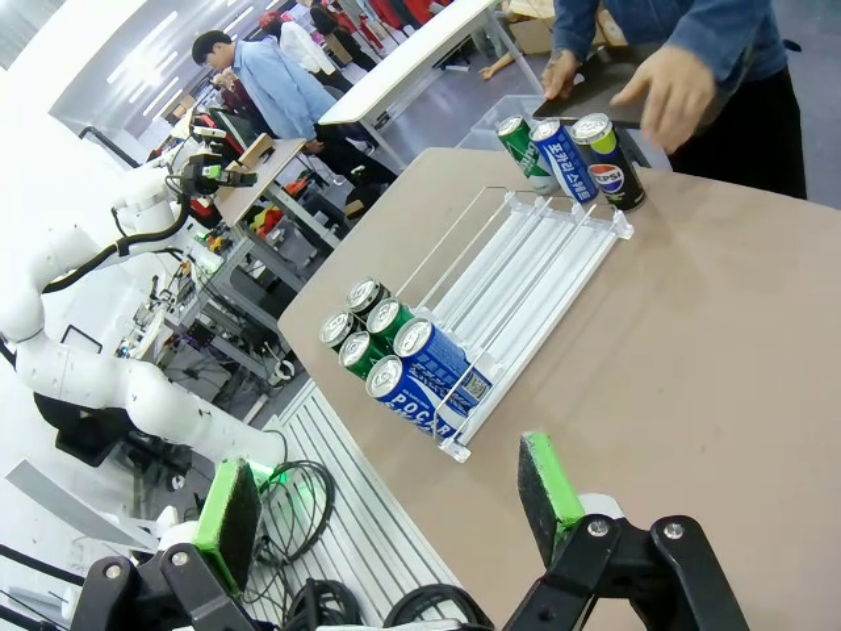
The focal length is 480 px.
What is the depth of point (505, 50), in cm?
323.6
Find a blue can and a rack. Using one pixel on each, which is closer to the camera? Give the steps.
Blue can: pixel (389, 381), depth ≈ 51.0 cm
Rack: pixel (509, 285), depth ≈ 68.0 cm
Comparison: 51.0 < 68.0
Closer: blue can
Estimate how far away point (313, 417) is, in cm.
107.7
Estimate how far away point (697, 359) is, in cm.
44.2
